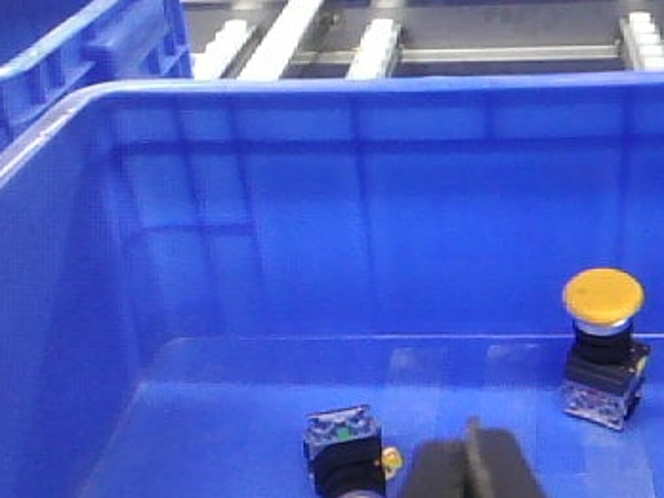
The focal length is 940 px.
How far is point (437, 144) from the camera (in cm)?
48.7
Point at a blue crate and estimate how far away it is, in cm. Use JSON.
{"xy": [37, 18], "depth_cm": 80.7}
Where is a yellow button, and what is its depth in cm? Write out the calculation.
Pixel: (603, 294)
Opposite edges: (563, 296), (643, 296)
Size in the image = 643 − 563 = 80 px
Actual size ≈ 3.8 cm
Depth = focal length × actual size ÷ size in the image = 940 × 3.8 ÷ 80 = 44.6 cm
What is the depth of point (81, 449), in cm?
46.0
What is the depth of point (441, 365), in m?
0.532
